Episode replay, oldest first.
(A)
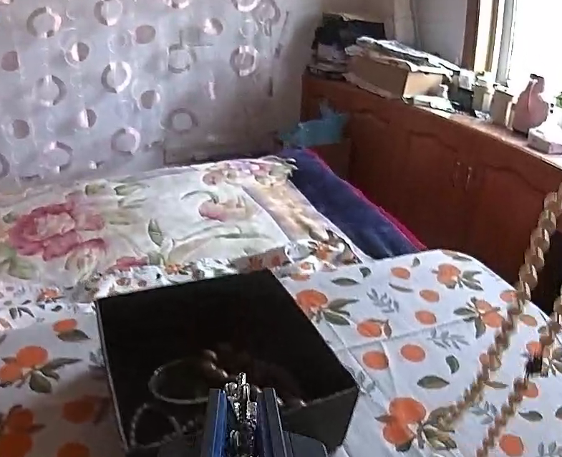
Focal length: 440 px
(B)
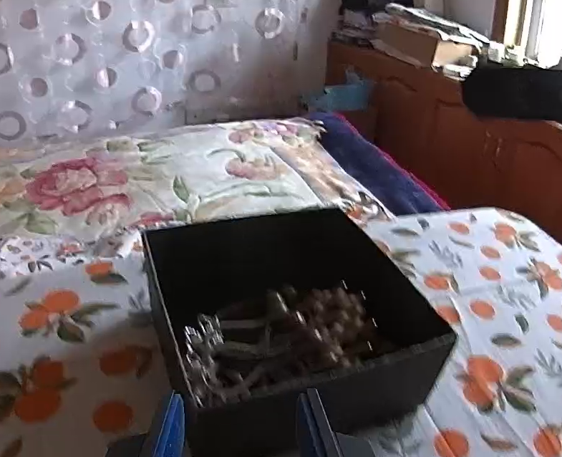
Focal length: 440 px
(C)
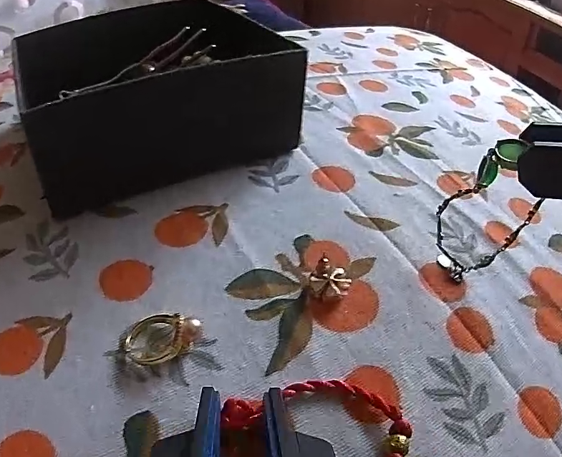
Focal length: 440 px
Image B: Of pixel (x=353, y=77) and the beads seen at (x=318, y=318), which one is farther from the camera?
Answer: pixel (x=353, y=77)
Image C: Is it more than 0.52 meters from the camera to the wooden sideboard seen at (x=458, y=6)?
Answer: yes
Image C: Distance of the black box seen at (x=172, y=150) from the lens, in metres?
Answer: 0.187 meters
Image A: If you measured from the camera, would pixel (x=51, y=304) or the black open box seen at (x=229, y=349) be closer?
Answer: the black open box seen at (x=229, y=349)
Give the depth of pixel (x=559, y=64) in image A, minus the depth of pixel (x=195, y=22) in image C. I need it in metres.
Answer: 1.233 meters
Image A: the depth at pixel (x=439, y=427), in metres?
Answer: 0.265 meters
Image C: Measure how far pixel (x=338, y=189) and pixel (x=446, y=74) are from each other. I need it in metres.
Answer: 0.217 meters
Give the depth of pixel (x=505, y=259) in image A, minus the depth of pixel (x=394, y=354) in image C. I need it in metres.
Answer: 1.229 meters
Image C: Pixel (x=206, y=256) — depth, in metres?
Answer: 0.169 meters
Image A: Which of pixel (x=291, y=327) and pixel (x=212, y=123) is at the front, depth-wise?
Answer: pixel (x=291, y=327)
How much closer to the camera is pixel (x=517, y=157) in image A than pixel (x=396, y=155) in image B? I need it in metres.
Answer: 0.616 meters
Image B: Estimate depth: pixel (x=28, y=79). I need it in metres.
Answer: 1.638 meters
